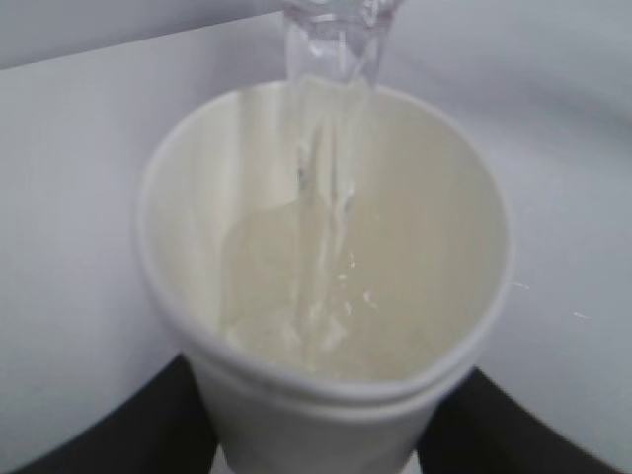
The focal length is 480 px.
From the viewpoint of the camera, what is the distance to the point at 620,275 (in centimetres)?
23.5

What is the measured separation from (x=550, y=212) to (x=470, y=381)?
20.1cm

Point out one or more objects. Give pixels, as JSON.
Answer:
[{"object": "cup", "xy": [326, 395]}]

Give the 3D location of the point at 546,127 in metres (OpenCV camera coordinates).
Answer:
(0.156, -0.063, 0.330)

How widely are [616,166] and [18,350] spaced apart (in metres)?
0.331

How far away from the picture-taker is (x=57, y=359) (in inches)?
7.26

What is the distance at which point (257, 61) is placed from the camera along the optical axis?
360 millimetres

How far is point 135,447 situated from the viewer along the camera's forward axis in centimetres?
7.0

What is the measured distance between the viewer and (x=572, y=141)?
320 mm

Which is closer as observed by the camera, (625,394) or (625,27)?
(625,394)

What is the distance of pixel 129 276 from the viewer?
21.4cm

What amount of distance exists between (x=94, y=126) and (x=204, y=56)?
10.7 cm

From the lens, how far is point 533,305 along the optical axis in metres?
0.218

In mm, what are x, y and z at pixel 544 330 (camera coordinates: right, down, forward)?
(97, 46, 208)

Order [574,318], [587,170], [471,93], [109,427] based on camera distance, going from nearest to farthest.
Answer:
[109,427] → [574,318] → [587,170] → [471,93]

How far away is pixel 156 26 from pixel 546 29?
348 millimetres

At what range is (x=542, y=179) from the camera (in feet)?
0.944

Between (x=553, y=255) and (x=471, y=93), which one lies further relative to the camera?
(x=471, y=93)
